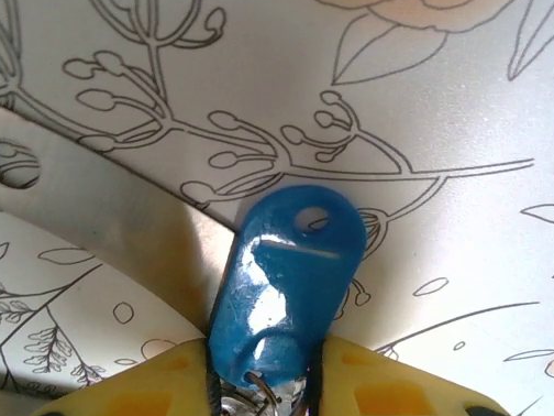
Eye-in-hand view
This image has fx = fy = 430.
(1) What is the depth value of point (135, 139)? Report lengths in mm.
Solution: 66 mm
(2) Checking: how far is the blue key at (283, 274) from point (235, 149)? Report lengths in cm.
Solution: 2.4 cm
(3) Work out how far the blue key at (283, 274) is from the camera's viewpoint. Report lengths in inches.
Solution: 3.0 in
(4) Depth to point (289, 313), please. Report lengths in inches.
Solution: 3.2 in
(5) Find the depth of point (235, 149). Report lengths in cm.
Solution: 6.7 cm
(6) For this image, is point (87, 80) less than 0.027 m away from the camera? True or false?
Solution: false
